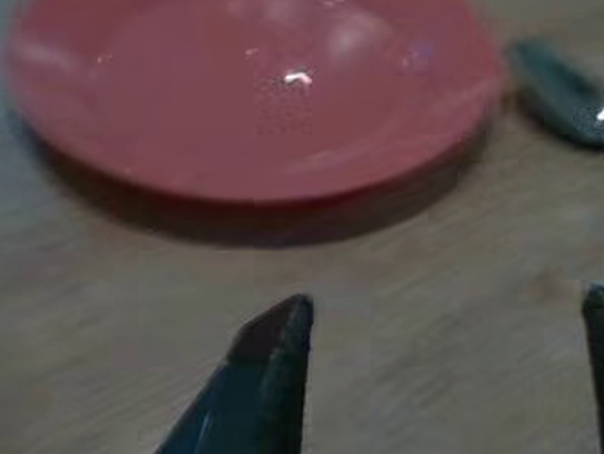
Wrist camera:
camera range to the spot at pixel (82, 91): 28.7 cm
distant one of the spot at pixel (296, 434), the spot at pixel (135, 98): The spot at pixel (135, 98)
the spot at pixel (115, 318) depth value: 22.4 cm
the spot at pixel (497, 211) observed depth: 26.2 cm
